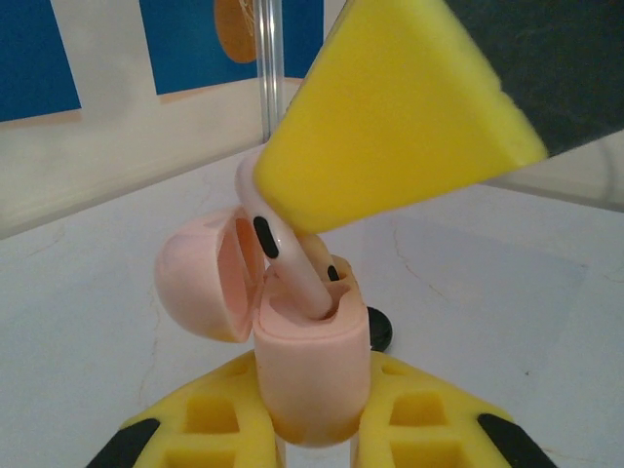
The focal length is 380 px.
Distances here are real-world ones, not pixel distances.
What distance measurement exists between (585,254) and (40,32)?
704 millimetres

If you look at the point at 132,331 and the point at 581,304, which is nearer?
the point at 132,331

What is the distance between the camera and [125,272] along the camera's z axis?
404mm

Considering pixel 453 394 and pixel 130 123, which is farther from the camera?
pixel 130 123

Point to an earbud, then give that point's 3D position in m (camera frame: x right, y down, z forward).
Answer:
(292, 256), at (-0.003, 0.004, 0.066)

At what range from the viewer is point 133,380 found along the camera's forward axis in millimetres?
282

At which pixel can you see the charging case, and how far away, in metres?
[312, 375], 0.059 metres

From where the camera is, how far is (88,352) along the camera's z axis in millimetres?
306

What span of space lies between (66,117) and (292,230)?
58.1 centimetres

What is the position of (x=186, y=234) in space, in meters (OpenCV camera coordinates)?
(-0.022, 0.000, 0.068)

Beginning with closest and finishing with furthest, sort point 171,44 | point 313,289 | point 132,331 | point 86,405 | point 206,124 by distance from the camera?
1. point 313,289
2. point 86,405
3. point 132,331
4. point 171,44
5. point 206,124

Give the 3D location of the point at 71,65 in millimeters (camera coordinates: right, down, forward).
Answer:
(-322, -224, 508)

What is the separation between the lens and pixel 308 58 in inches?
30.07

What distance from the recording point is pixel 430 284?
1.258ft

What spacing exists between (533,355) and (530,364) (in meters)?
0.011

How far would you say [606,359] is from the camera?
11.69 inches

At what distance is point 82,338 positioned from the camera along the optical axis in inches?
12.56

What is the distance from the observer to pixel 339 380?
0.060 m

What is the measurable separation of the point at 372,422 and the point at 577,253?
474mm
